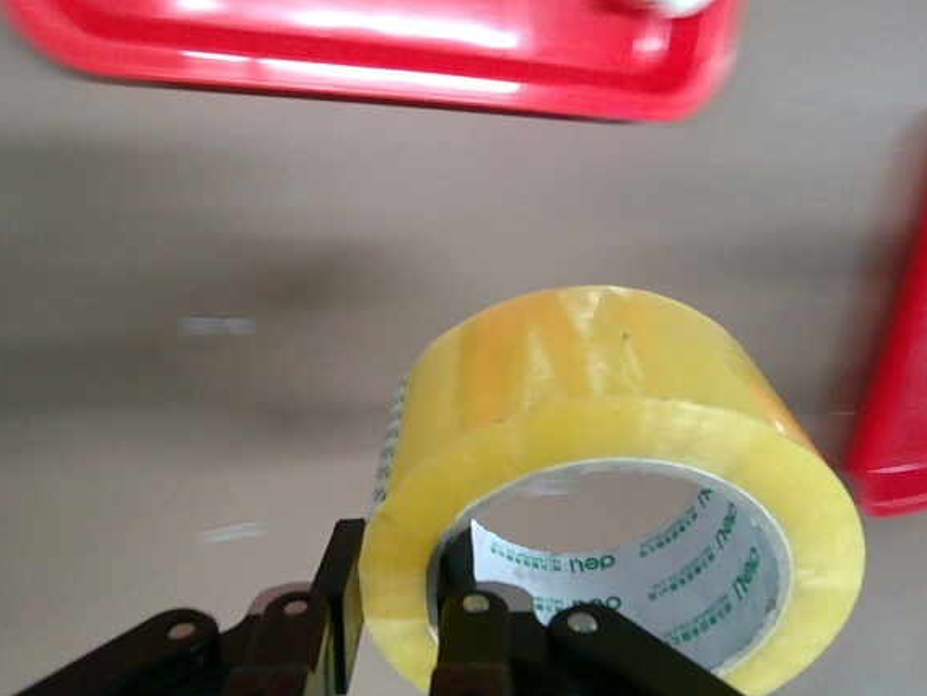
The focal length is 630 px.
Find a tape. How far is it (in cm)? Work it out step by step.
Location: (584, 379)
Opposite edges: (378, 484), (848, 496)
Apparent span = √((848 - 378)² + (496 - 484)²) = 470 px
Real span ≈ 9.3 cm
Depth = focal length × real span / apparent span = 630 × 9.3 / 470 = 12.5 cm
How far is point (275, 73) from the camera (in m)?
0.283
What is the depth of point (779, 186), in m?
0.423
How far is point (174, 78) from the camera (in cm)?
27.4
